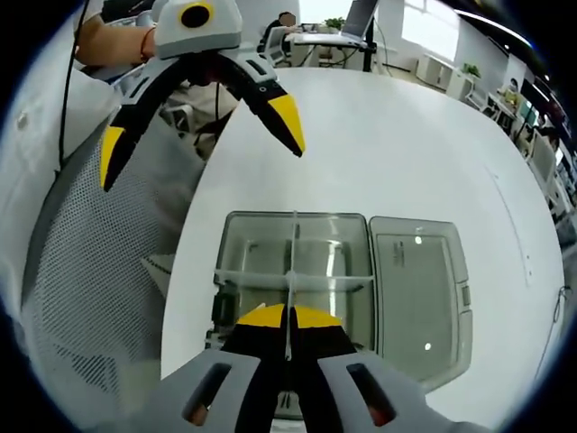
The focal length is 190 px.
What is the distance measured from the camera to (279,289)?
16.4 centimetres

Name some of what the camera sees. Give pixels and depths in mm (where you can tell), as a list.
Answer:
- clear divider (293,242)
- hinged lid (419,289): 133 mm
- open plastic box (223,263): 140 mm

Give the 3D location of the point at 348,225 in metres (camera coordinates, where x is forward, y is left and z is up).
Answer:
(0.154, -0.049, -0.005)

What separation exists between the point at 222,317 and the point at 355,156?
253 mm

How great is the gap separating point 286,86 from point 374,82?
28.1cm

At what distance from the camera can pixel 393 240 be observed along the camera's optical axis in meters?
0.155

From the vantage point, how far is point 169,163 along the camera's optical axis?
0.698ft

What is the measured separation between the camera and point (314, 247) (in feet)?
0.606

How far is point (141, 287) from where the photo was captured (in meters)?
0.161

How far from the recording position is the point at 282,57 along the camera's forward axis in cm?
178.2

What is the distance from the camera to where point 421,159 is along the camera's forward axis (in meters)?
0.247

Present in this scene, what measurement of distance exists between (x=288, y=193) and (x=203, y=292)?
14.6 cm

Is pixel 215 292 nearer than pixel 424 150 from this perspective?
Yes

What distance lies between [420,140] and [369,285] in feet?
1.014

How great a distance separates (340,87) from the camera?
15.33 inches

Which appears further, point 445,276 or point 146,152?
point 146,152

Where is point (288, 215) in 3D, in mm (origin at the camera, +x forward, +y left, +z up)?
(156, 0, 4)

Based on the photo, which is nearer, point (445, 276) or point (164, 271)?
point (445, 276)
